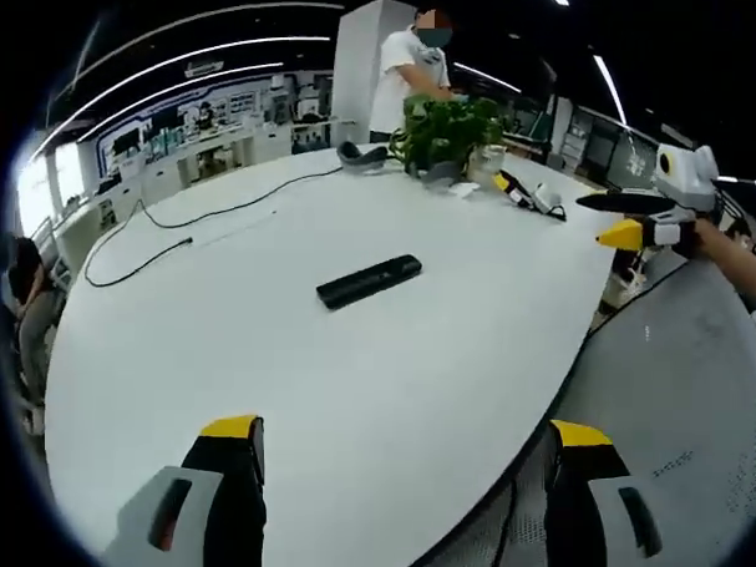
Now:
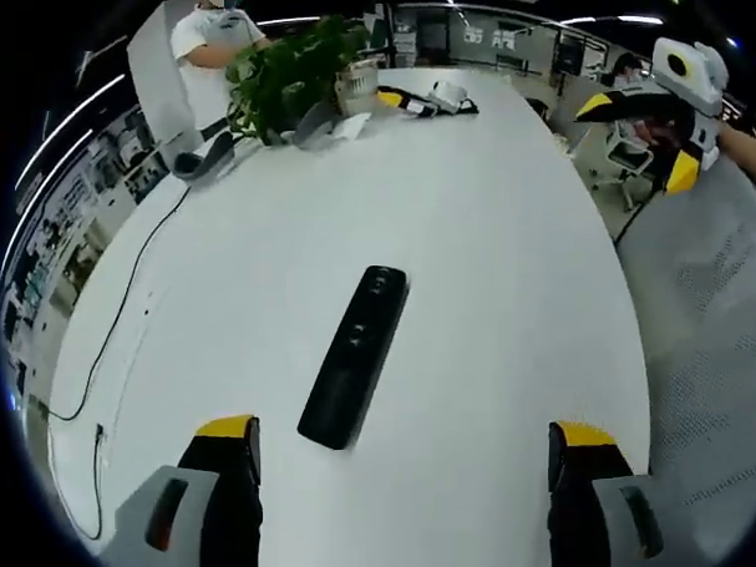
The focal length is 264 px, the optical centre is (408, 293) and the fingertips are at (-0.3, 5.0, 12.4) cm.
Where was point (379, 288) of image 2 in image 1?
[407, 266]
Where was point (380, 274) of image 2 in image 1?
[411, 259]
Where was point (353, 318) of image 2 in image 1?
[383, 267]
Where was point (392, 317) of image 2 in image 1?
[401, 278]
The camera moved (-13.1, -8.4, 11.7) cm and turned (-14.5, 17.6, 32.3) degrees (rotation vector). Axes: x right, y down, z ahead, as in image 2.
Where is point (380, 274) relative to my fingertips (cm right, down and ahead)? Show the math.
Match in image 1: (411, 259)
Lens distortion: small
Without the rotation = (411, 259) rotated by (14.5, -17.6, -32.3) degrees = (287, 215)
Parallax in x = 287 - 380 = -93 px
Pixels from centre = 287 - 408 = -121 px
Depth = (focal length × move right - pixels from centre × move ahead) / parallax = (264 × (-13.1) - (-121) × 11.7) / (-93) = (-3458.4 - (-1415.7)) / (-93) = -2042.7 / (-93) = 22.0 cm
Right of the camera = (x - centre x) × depth / focal length = (380 - 408) × 22.0 / 264 = -2.3 cm
Down from the camera = (y - centre y) × depth / focal length = (274 - 293) × 22.0 / 264 = -1.6 cm
Offset = (right, down, depth) - fingertips = (-2.3, -1.6, 22.0) - (-0.3, 5.0, 12.4) = (-2.0, -6.6, 9.6) cm
Would the fingertips close on that exact spot? no
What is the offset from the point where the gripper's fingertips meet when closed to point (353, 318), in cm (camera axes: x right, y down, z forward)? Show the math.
Match in image 1: (383, 267)
Lens distortion: small
Without the rotation = (383, 267) rotated by (14.5, -17.6, -32.3) degrees = (264, 239)
Parallax in x = 264 - 353 = -89 px
Pixels from centre = 264 - 408 = -144 px
Depth = (focal length × move right - pixels from centre × move ahead) / parallax = (264 × (-13.1) - (-144) × 11.7) / (-89) = (-3458.4 - (-1684.8)) / (-89) = -1773.6 / (-89) = 19.9 cm
Right of the camera = (x - centre x) × depth / focal length = (353 - 408) × 19.9 / 264 = -4.1 cm
Down from the camera = (y - centre y) × depth / focal length = (318 - 293) × 19.9 / 264 = 1.9 cm
Offset = (right, down, depth) - fingertips = (-4.1, 1.9, 19.9) - (-0.3, 5.0, 12.4) = (-3.8, -3.1, 7.5) cm
Would the fingertips close on that exact spot? no
